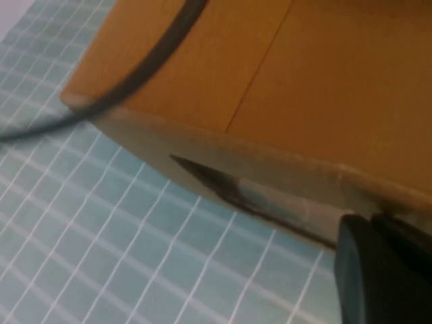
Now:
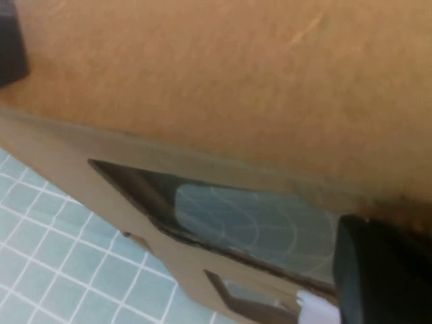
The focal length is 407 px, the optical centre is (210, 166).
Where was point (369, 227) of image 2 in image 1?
on the gripper
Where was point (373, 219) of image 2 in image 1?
on the gripper
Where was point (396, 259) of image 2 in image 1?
on the gripper
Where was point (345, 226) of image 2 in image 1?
on the gripper
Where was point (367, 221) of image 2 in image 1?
on the gripper
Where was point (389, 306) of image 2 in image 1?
on the gripper
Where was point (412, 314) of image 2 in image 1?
on the gripper
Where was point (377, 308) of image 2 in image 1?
on the gripper
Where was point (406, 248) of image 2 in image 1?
on the gripper
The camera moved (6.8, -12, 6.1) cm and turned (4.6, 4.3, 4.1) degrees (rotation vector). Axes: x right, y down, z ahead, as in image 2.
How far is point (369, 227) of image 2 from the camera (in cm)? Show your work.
Same point in image 1: it moves with the camera, so can't triangulate
Depth ≈ 10.1 cm
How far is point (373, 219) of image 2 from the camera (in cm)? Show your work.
Same point in image 1: it moves with the camera, so can't triangulate
Depth ≈ 10.6 cm
